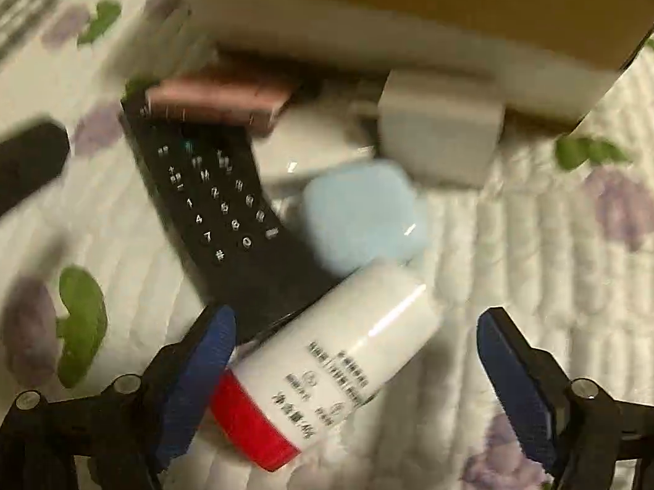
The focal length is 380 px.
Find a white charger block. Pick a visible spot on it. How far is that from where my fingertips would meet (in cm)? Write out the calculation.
Where the fingertips would meet: at (360, 312), depth ≈ 12.9 cm
White charger block: at (438, 132), depth ≈ 15.5 cm
Forward = object depth − fingertip depth = 15.5 − 12.9 = 2.6 cm
Right of the fingertips ≈ 3.3 cm
Down from the fingertips ≈ -6.8 cm
Straight-line distance = √(forward² + right² + down²) = √(2.6² + 3.3² + (-6.8)²) = 8.0 cm
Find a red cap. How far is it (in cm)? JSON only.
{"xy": [255, 425], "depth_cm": 9.3}
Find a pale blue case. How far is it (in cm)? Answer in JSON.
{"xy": [364, 219], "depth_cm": 14.9}
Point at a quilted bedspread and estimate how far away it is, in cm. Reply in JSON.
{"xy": [636, 287], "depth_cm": 12.8}
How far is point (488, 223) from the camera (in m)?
0.161
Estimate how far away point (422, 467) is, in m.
0.110
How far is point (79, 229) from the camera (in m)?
0.140
